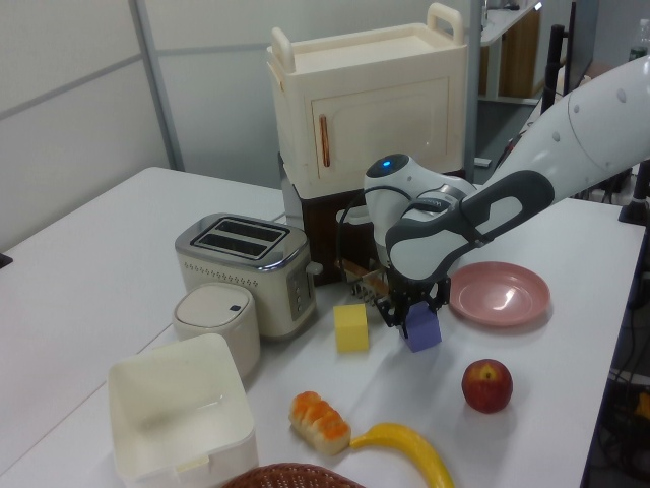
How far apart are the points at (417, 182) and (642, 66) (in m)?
0.338
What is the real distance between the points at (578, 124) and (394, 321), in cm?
51.6
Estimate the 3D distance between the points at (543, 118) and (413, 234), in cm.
21.7
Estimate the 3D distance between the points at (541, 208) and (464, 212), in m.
0.092
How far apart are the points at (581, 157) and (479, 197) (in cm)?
12.4
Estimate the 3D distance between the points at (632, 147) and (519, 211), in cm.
13.9
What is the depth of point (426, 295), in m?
1.069
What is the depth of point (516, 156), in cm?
73.7
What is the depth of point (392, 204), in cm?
92.3
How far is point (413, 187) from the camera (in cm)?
90.8
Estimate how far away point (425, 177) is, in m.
0.903
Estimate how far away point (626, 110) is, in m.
0.645
